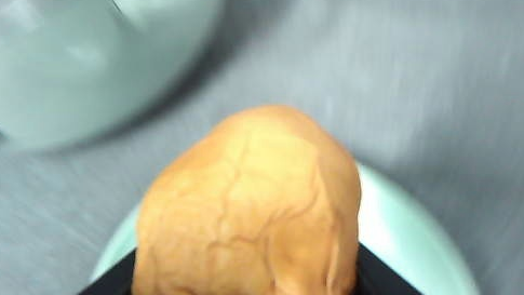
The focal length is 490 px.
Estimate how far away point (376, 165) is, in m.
0.288
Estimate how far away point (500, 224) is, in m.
0.267
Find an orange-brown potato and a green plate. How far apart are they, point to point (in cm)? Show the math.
Orange-brown potato: at (245, 273), depth ≈ 8.5 cm
Green plate: at (399, 230), depth ≈ 26.1 cm
Difference across the image ≈ 8.6 cm
Depth difference = 26.1 - 8.5 = 17.6 cm
Straight-line distance = √(difference across the image² + depth difference²) = √(8.6² + 17.6²) = 19.6 cm
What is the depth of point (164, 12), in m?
0.245
